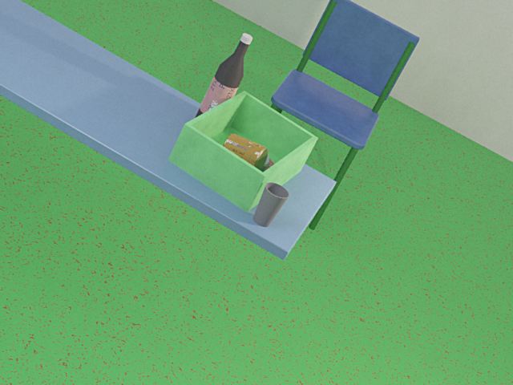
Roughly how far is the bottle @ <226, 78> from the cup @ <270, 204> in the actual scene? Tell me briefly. Approximately 0.46 m.
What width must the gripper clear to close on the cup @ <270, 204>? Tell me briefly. Close to 0.06 m.
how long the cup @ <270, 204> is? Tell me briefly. Looks like 0.12 m.
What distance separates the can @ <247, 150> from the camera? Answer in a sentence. It's 3.22 m away.
